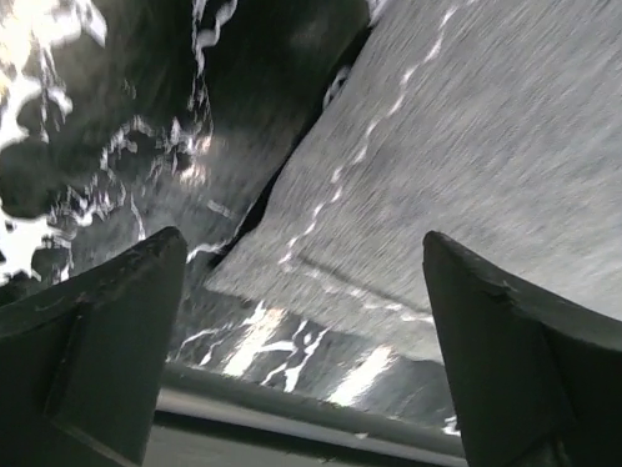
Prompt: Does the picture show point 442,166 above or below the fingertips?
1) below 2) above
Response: 2)

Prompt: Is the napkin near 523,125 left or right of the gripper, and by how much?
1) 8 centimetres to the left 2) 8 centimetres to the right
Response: 2)

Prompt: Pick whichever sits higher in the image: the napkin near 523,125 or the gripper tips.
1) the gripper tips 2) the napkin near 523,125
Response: 2)

